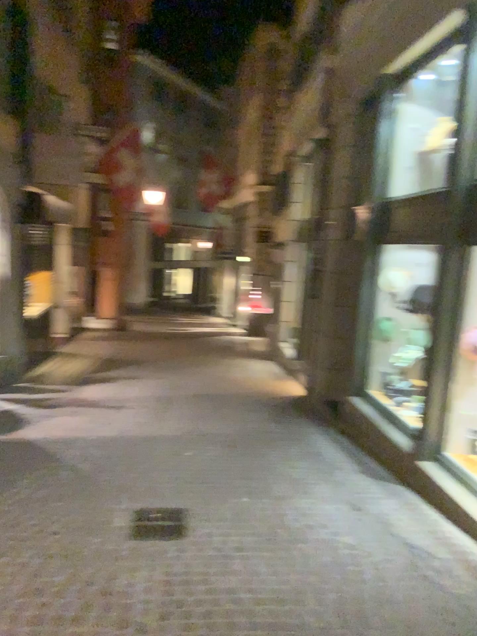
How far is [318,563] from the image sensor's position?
10.6ft

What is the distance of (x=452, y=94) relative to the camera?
14.4 ft

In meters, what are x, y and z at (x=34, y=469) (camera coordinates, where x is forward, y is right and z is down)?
(4.51, -1.73, 1.36)

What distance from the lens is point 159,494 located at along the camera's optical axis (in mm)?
4195

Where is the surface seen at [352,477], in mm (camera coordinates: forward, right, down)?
(4793, 1047, 1509)

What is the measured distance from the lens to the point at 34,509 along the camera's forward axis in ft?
12.4

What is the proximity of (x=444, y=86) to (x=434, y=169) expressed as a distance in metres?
0.73

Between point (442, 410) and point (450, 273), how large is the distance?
1205 millimetres

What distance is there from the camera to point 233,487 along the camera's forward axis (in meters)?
4.44

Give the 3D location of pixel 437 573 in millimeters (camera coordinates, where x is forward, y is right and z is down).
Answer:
(3184, 1206, 1587)

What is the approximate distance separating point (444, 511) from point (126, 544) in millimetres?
2358

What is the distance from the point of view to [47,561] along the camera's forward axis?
310 cm

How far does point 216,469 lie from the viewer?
15.8 ft

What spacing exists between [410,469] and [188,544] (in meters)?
2.15

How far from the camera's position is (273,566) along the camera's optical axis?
3191 millimetres

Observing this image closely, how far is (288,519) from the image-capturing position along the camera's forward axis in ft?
12.7
